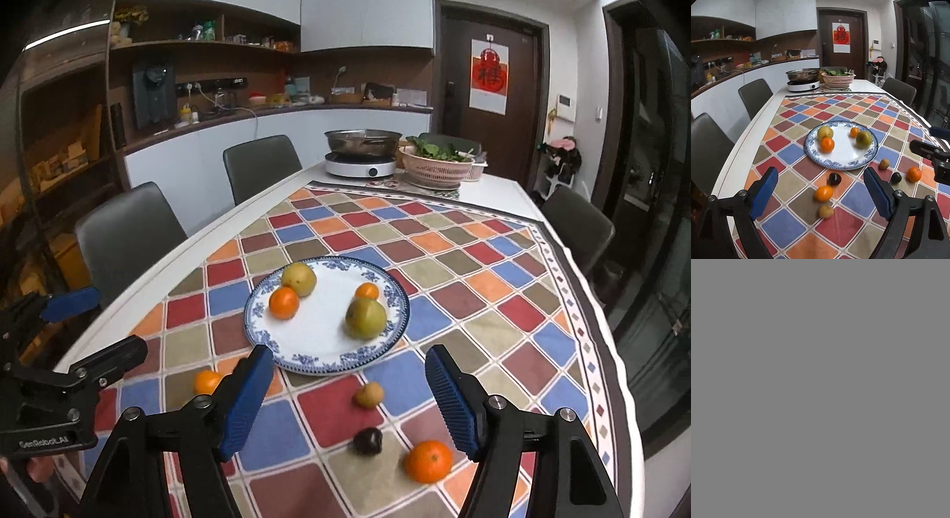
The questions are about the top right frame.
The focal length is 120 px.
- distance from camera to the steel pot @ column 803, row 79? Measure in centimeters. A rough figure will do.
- Roughly 80 centimeters
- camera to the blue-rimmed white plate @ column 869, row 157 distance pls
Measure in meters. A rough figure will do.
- Roughly 0.29 meters
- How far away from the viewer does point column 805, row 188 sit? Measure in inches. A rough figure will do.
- Roughly 10 inches
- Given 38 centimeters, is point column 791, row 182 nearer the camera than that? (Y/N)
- Y
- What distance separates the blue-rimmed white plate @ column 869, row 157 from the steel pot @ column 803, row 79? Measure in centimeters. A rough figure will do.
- Roughly 70 centimeters
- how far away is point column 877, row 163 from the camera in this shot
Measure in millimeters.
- Roughly 289 millimeters
